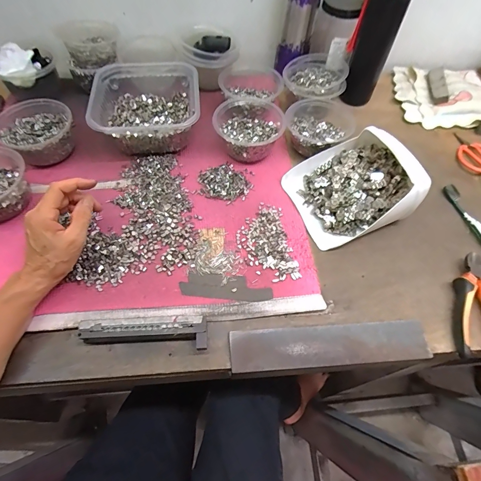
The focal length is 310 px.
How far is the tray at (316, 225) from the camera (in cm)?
48.2
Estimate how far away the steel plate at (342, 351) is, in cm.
39.2
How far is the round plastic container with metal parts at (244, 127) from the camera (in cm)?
54.3
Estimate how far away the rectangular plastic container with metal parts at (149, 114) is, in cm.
55.1
